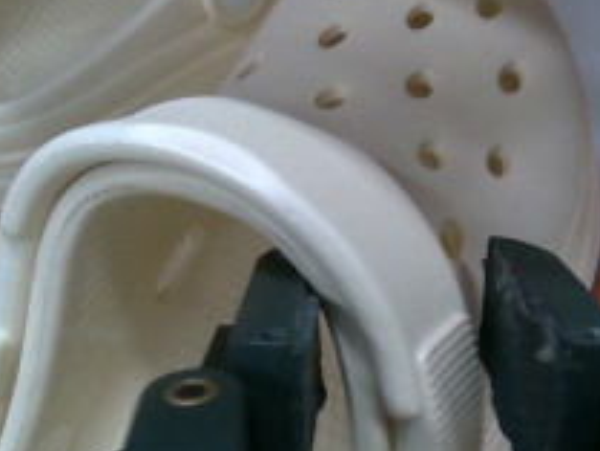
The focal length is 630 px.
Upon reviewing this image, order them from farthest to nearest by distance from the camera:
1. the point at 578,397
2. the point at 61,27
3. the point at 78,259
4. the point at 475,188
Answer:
the point at 61,27
the point at 475,188
the point at 78,259
the point at 578,397

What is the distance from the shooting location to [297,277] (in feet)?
0.295

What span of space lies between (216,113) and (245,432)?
46 millimetres

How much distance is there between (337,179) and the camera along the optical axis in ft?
0.289

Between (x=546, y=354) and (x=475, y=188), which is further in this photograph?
(x=475, y=188)

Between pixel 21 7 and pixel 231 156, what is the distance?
168mm

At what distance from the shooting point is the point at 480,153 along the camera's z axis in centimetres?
13.8

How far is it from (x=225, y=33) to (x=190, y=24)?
0.011 metres

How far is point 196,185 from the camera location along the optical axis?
0.088m

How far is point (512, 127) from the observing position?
0.142 metres

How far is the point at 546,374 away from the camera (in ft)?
0.244

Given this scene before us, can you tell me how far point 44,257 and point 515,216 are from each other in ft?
0.293

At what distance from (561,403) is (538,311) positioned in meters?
0.013

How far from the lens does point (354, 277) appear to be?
0.081 m

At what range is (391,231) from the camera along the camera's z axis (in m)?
0.087

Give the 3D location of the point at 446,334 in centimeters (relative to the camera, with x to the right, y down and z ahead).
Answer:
(2.1, 1.5, 8.5)

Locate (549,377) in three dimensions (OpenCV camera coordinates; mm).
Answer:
(31, 19, 73)

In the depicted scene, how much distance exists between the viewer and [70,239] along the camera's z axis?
103 mm

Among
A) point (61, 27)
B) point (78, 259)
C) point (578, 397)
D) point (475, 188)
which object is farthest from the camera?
point (61, 27)

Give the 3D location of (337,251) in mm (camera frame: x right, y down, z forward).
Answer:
(5, 3, 82)

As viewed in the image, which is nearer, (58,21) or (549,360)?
(549,360)

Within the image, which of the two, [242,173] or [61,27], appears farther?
[61,27]
